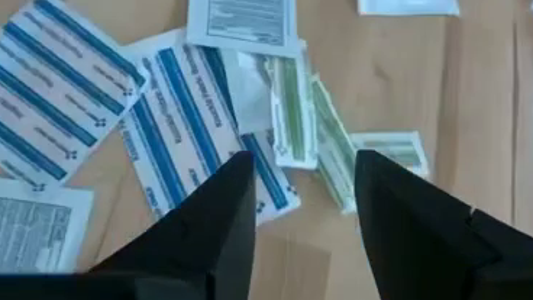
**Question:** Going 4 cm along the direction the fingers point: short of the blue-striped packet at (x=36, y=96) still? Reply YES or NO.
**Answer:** YES

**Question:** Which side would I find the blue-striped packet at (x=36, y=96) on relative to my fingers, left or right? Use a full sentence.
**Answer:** Measured against the claw, the blue-striped packet at (x=36, y=96) lies left.

